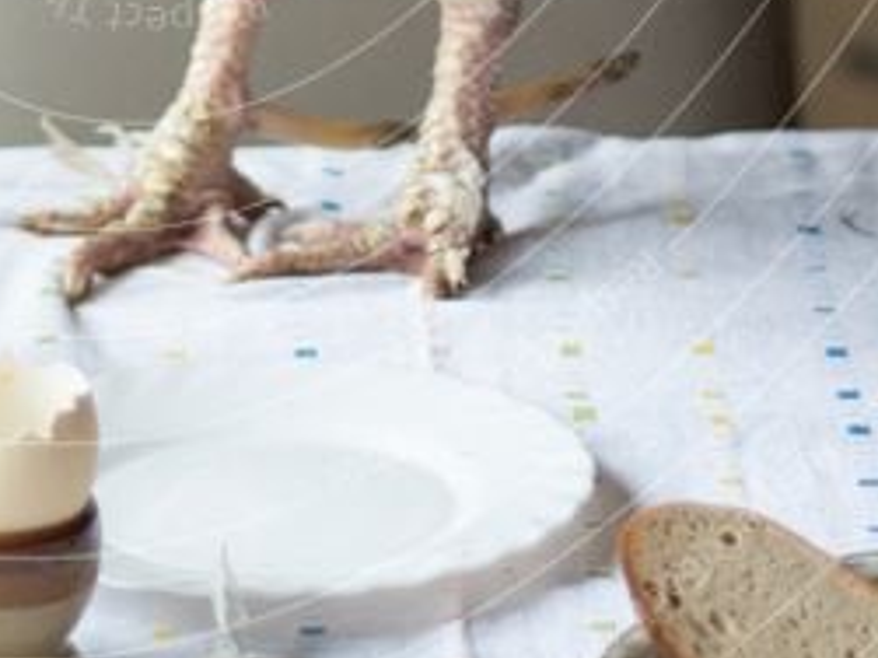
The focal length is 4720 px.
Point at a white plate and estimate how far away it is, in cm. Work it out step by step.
Position in the image: (330, 488)
Endpoints: (99, 477), (582, 498)
Apparent size = √((582 - 99)² + (498 - 477)²) = 483 px
Actual size ≈ 13.1 cm
Distance from the camera = focal length × actual size / apparent size = 4720 × 13.1 / 483 = 128.0 cm
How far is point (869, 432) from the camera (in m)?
1.34
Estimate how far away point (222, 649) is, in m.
1.20
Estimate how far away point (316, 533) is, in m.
1.25
